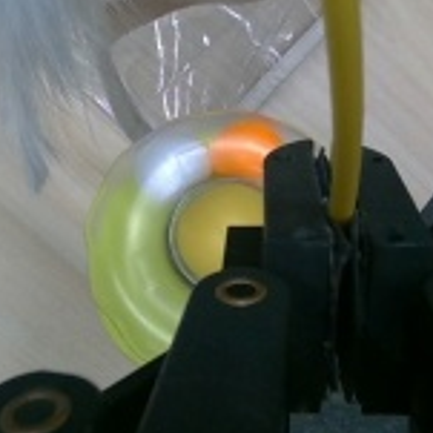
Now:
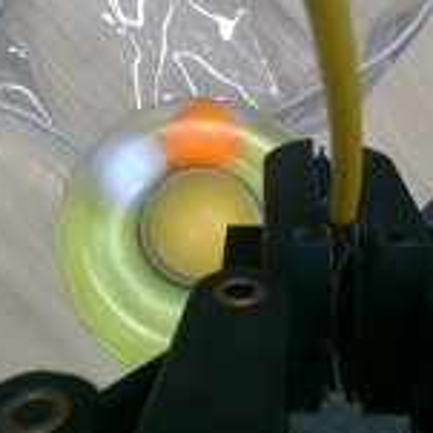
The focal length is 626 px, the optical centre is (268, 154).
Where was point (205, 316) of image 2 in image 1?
on the gripper
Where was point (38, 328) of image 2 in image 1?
[57, 264]
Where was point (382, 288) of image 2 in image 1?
on the gripper
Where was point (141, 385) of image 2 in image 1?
on the gripper
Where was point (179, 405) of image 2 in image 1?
on the gripper
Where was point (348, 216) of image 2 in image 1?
on the gripper
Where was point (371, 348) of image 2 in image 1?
on the gripper
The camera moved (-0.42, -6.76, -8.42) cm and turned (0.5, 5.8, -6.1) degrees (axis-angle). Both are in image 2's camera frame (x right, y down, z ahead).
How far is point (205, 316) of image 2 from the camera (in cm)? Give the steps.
In image 1: it moves with the camera, so can't triangulate
Depth: about 6.9 cm
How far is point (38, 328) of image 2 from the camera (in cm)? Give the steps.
In image 1: (57, 264)
Lens distortion: small
With the camera's turn undone = (57, 264) rotated by (-0.5, -5.8, 6.1) degrees = (-28, 247)
Parallax in y = 247 - 328 = -81 px
Pixels from centre = 247 - 154 = 93 px
Depth = (focal length * move down - pixels from centre * move ahead) / parallax = (626 * (-6.76) - 93 * (-8.42)) / (-81) = (-4231.76 - (-783.06)) / (-81) = -3448.7 / (-81) = 42.6 cm
